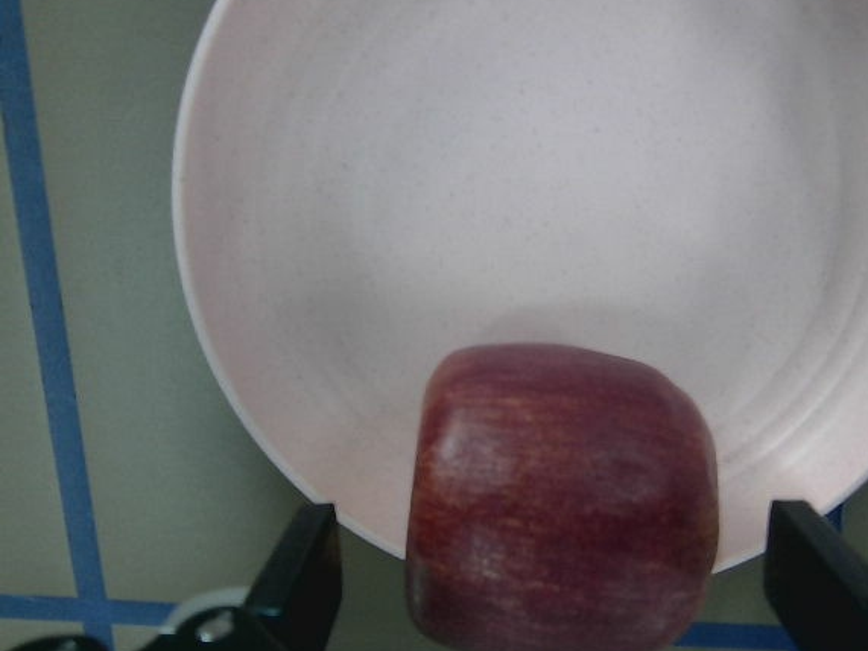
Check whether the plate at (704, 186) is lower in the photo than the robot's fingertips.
no
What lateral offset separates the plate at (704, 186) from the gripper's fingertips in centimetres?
4.3 centimeters right
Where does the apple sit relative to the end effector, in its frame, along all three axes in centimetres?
0.2 centimeters right; 1.2 centimeters up; 2.0 centimeters back
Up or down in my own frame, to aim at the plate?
up
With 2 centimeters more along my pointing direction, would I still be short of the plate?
yes
